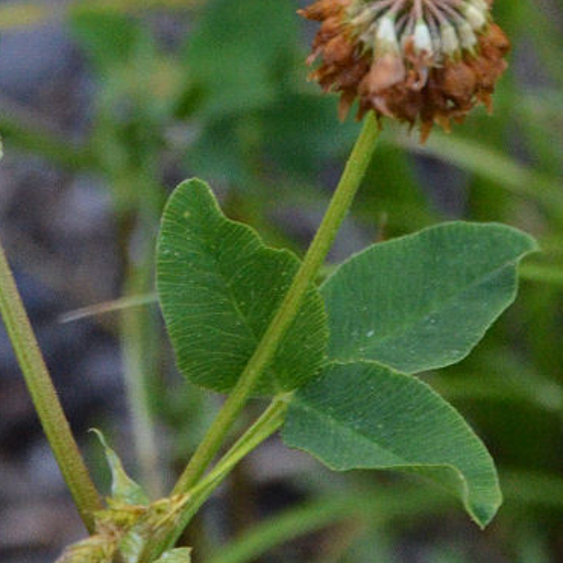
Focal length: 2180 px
How far is the dried brown floret at (408, 38) away from the green leaflet at (392, 431) (inches)?
Answer: My estimate is 1.3 inches.
How long would a straight line from the spot at pixel (436, 59) to the spot at pixel (229, 351) be (inches)?
Answer: Close to 1.3 inches.
Compute the norm of the vector from the spot at pixel (237, 313) to the spot at pixel (181, 283). Use inches.
Answer: 0.2 inches
Distance of the dried brown floret at (408, 38) from camera < 20 inches? Reply YES or NO.
Answer: YES
Let me know whether the spot at pixel (237, 313) is farther from the camera than 10 inches. Reply YES or NO.
Answer: NO
How far is the spot at pixel (181, 283) from me, looking through this camera (inches)?
Answer: Around 7.2 inches.
I'd like the distance from the camera to the green leaflet at (392, 431). Use inches.
Answer: The camera is 7.1 inches from the green leaflet at (392, 431).
